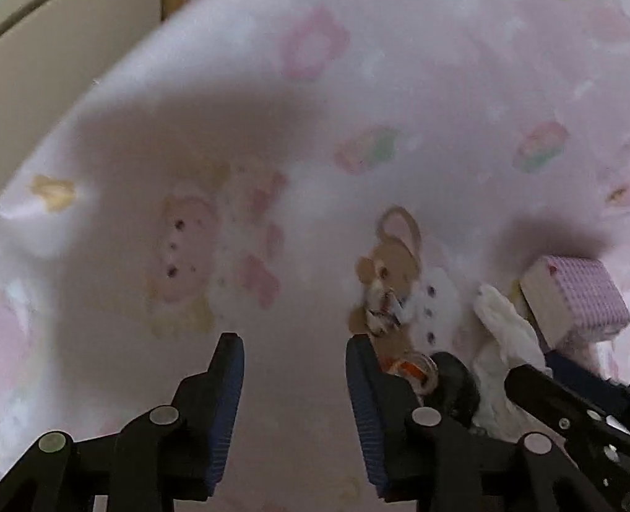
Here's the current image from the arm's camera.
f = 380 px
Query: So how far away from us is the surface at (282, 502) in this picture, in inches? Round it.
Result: approx. 5 inches
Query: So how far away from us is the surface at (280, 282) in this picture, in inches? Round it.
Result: approx. 7 inches
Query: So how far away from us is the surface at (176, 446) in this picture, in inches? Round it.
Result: approx. 3 inches
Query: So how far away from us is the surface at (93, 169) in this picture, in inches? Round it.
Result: approx. 5 inches
